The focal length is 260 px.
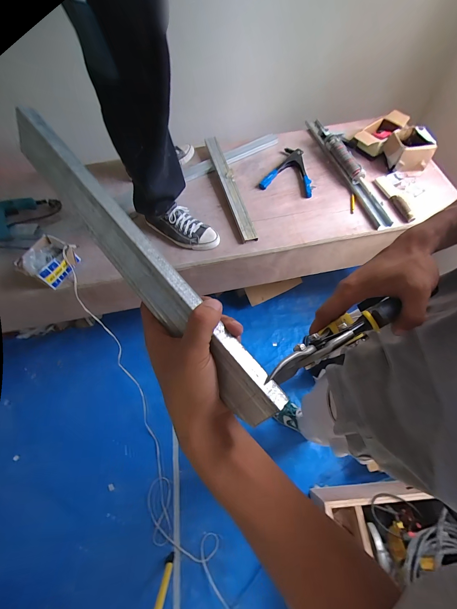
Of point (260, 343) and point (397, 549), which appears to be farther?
point (260, 343)

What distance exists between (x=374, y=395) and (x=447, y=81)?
149.4 centimetres

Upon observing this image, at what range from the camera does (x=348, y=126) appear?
1107mm

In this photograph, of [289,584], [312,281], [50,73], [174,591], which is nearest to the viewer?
[289,584]

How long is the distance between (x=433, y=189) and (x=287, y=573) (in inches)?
46.90

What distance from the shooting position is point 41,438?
133.1 cm

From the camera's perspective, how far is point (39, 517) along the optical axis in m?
1.200

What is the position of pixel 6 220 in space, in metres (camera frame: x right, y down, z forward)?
(-0.830, -0.313, 0.982)

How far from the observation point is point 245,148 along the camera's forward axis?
107.6 cm

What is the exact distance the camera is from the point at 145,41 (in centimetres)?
62.0

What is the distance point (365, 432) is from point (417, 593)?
207mm

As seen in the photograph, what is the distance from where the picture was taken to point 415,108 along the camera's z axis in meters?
1.177

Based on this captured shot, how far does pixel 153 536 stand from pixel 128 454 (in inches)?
13.70

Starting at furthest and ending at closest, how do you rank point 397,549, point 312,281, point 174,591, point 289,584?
point 312,281
point 174,591
point 397,549
point 289,584

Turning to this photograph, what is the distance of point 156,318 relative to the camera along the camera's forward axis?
0.253 metres

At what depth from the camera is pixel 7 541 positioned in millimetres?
1154

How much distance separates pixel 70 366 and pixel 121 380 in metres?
0.340

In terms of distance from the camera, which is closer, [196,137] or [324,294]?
[196,137]

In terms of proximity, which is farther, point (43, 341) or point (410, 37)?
point (43, 341)

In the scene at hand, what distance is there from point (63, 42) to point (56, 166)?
26.21 inches

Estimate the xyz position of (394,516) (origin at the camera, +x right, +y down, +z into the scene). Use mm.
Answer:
(576, 736, 912)

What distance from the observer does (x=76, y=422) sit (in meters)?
1.361

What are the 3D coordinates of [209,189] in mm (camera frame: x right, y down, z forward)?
(-75, -457, 1039)
